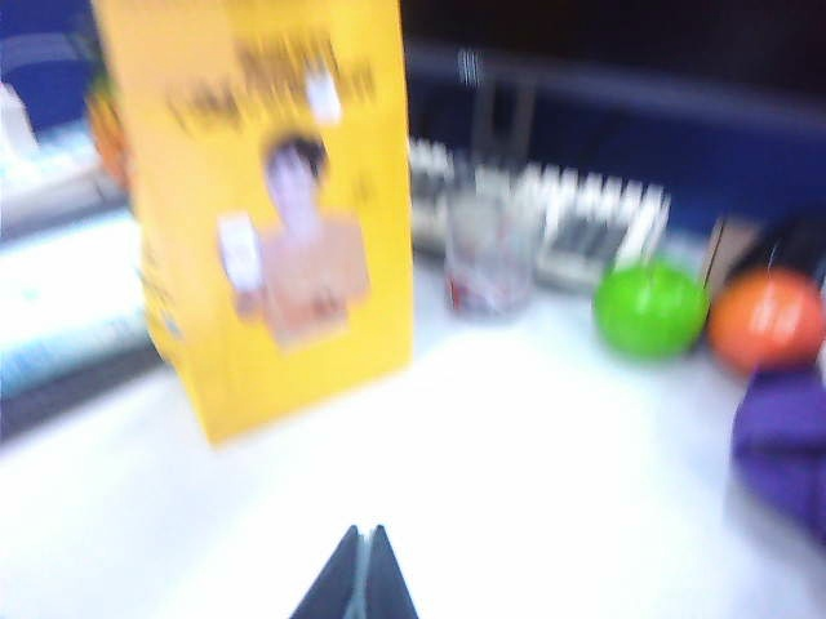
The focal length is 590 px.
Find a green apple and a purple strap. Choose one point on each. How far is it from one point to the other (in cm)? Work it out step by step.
Green apple: at (648, 307), depth ≈ 41.7 cm
Purple strap: at (789, 445), depth ≈ 32.0 cm
Difference across the image ≈ 8.4 cm
Depth difference = 41.7 - 32.0 = 9.7 cm
Distance = sqrt(difference across the image^2 + depth difference^2) = sqrt(8.4^2 + 9.7^2) = 12.8 cm
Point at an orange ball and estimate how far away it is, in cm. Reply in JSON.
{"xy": [769, 321], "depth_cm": 39.9}
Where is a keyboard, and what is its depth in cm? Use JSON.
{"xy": [580, 219], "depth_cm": 55.6}
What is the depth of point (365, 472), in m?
0.359
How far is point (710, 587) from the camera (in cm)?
30.5
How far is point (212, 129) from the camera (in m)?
0.277
